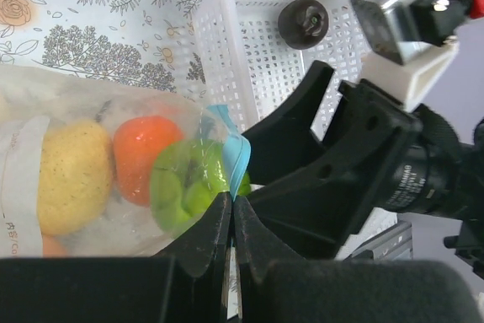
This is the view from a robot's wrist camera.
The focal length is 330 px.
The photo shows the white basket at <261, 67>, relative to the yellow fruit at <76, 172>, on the right.
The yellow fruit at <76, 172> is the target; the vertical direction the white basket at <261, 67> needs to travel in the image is down.
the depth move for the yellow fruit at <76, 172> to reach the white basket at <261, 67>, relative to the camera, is farther
